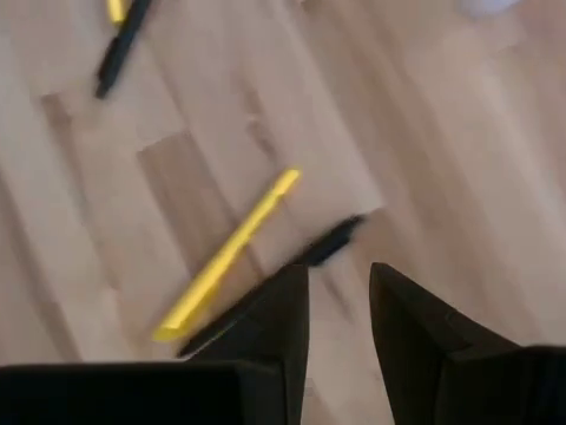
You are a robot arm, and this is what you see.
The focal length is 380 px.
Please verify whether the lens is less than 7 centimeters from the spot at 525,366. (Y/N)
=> Y
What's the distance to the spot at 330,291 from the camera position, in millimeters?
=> 243
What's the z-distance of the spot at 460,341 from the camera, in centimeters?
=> 6.0
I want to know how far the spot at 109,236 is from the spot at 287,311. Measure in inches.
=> 8.6
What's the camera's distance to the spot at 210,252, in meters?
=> 0.251
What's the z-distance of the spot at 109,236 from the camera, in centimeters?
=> 25.8
